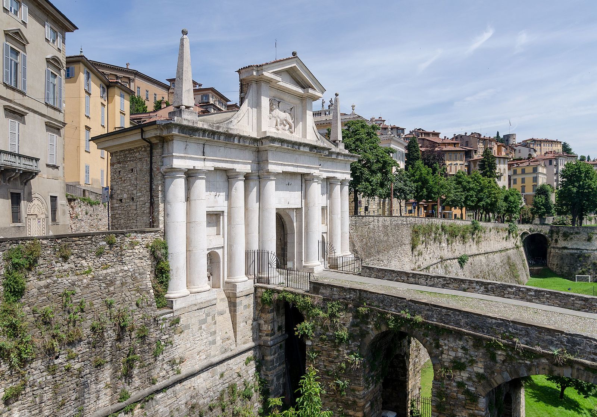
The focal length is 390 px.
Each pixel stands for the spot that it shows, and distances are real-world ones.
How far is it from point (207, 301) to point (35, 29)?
61.7 feet

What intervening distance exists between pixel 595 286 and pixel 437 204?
23193 millimetres

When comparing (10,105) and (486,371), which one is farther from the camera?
(10,105)

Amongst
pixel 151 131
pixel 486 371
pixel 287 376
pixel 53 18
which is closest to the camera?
pixel 486 371

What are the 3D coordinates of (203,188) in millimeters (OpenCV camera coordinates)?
(-3750, -788, 15398)

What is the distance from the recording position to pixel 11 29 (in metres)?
19.7

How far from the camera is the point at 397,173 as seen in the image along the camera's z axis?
49094 millimetres

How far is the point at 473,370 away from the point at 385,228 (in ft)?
65.7

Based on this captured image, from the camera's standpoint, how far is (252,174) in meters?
18.0

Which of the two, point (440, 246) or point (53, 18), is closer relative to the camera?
point (53, 18)

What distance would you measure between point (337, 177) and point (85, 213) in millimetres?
16373

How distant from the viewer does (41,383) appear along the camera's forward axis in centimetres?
999

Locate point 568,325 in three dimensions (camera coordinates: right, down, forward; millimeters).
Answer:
(8141, 3532, 11773)

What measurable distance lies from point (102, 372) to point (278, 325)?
26.0ft

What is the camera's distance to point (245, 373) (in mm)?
16312

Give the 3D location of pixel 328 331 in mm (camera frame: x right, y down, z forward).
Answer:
(1167, 4791, 15148)

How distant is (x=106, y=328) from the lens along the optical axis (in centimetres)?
1155

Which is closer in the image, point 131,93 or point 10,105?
point 10,105

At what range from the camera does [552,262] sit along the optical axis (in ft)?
179

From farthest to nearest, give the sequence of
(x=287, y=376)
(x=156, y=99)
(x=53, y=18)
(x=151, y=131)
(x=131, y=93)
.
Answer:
(x=156, y=99) → (x=131, y=93) → (x=53, y=18) → (x=287, y=376) → (x=151, y=131)

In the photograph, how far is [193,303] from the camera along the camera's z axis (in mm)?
14695

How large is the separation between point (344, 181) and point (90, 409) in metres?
17.0

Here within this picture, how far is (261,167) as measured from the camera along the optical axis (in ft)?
59.3
